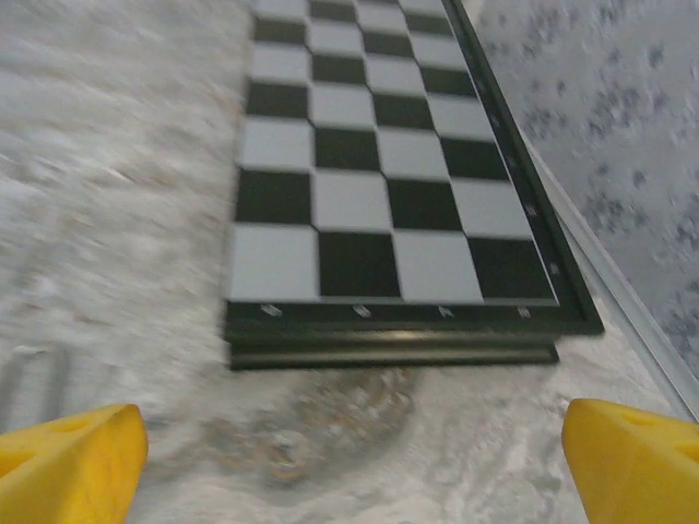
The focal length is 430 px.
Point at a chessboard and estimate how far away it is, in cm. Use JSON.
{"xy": [397, 237], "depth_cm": 21.4}
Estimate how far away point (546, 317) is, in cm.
20.0
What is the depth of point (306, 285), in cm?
19.2
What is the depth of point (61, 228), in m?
0.234
